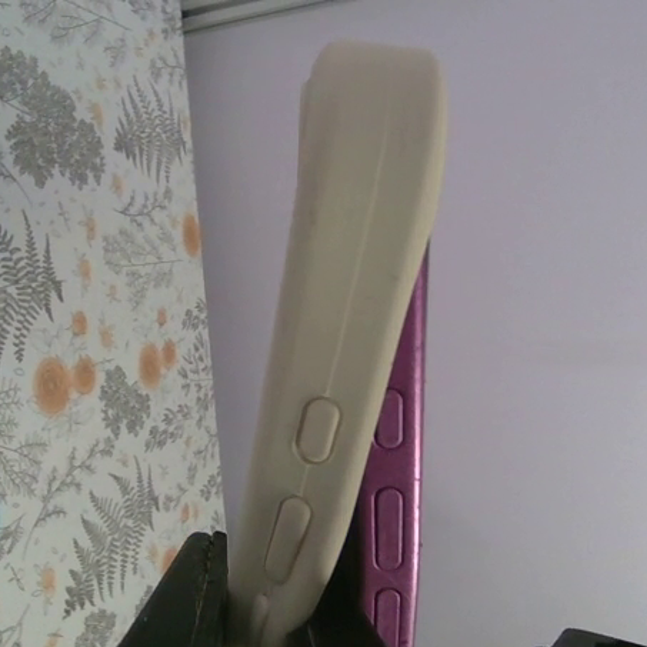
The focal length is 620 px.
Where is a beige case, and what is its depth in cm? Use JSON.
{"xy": [372, 117], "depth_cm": 5.3}
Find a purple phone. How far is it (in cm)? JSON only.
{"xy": [389, 500], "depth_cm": 7.2}
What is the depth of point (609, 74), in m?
0.607
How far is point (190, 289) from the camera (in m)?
0.664
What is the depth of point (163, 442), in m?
0.586
